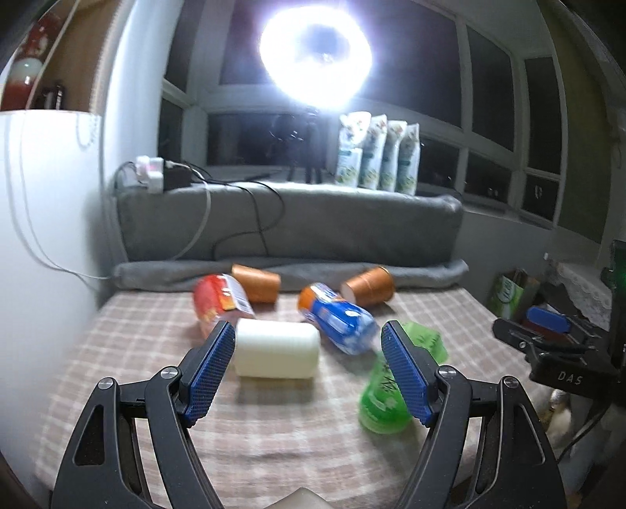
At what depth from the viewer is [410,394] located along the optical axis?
0.075 metres

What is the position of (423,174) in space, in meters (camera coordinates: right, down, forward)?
(0.689, -0.512, 1.258)

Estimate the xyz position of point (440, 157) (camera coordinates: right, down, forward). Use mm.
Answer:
(814, -633, 1221)

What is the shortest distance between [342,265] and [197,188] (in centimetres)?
32.6

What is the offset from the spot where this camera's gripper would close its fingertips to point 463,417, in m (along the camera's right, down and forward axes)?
(0.047, 0.012, -0.081)

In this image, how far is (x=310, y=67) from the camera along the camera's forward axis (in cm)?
43.1

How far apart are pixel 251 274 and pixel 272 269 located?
0.213ft

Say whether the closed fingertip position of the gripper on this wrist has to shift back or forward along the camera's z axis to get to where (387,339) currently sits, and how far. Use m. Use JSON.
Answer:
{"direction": "back", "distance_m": 0.024}

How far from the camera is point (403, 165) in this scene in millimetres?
631

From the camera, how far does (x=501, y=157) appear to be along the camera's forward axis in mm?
1200

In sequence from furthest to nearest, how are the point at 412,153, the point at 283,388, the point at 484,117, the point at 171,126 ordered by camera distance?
the point at 484,117
the point at 171,126
the point at 412,153
the point at 283,388

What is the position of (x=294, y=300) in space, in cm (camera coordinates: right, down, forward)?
(-2.5, 7.3, 43.6)

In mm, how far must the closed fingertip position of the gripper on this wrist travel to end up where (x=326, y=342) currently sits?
230

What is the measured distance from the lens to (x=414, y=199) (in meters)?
0.491

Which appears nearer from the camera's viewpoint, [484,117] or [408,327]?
[408,327]

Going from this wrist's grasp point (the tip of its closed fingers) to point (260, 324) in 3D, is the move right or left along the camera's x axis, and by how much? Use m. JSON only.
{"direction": "left", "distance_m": 0.054}

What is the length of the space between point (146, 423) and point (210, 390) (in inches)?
8.12

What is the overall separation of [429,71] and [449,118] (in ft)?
1.060

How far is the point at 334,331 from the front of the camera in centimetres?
31.1

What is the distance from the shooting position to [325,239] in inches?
19.21

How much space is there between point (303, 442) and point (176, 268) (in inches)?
15.02

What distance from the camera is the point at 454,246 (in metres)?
0.547

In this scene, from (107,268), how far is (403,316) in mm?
645

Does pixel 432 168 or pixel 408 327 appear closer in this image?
pixel 408 327

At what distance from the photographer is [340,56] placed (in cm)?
44.9

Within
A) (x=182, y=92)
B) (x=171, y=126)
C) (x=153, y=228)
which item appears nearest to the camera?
(x=153, y=228)
